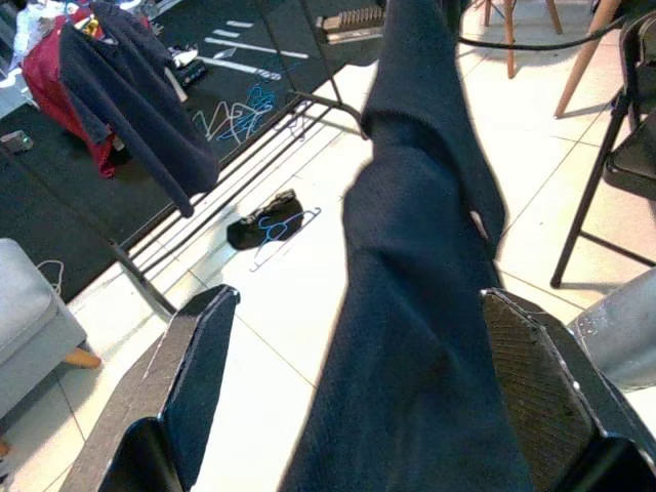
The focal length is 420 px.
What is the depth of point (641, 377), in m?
0.369
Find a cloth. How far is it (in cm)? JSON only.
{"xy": [119, 89], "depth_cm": 102.0}
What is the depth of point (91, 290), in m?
1.401
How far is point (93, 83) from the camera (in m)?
0.975
